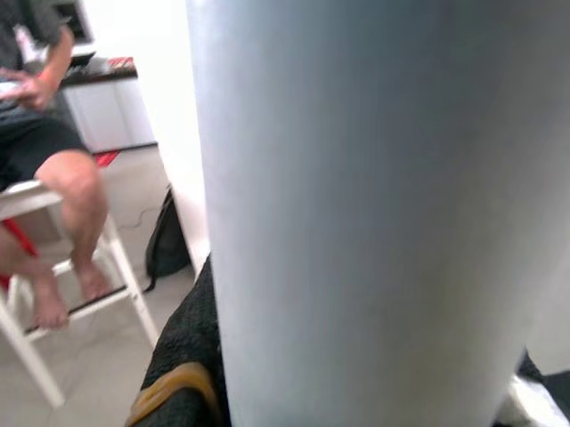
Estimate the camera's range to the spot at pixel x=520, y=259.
The depth is 2.0 inches.
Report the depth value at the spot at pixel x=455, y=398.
Around 2.4 inches.
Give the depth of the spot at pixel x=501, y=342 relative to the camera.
Close to 2.3 inches.
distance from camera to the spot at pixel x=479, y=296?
Its depth is about 2.0 inches.
